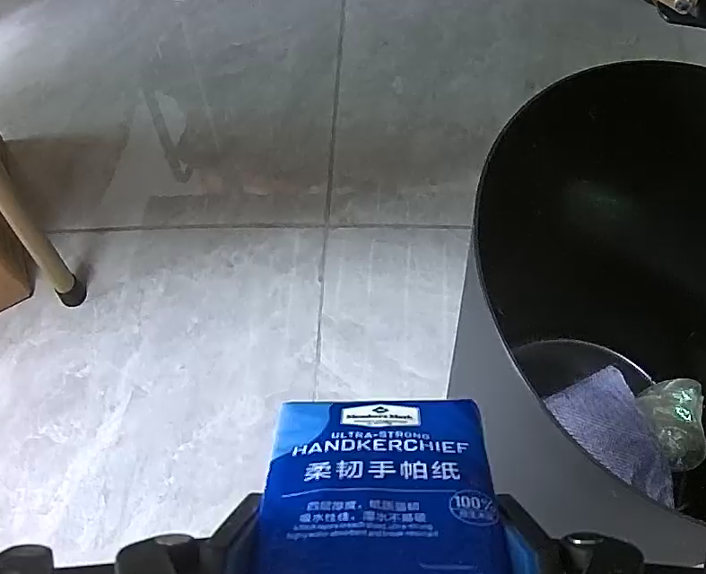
Input: Locate the black trash bin and estimate the distance from the camera (millimeters).
Output: (x=566, y=141), 300 mm
Input: Checking: how far is the spot at pixel (x=67, y=253) from the spot at pixel (x=367, y=56) (millimeters)?
Output: 360
Input: Give the pixel coordinates of a blue handkerchief tissue pack.
Output: (x=381, y=509)
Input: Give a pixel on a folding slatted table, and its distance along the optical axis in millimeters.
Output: not in the image
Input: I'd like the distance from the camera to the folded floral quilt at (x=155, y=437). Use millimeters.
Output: folded floral quilt not visible
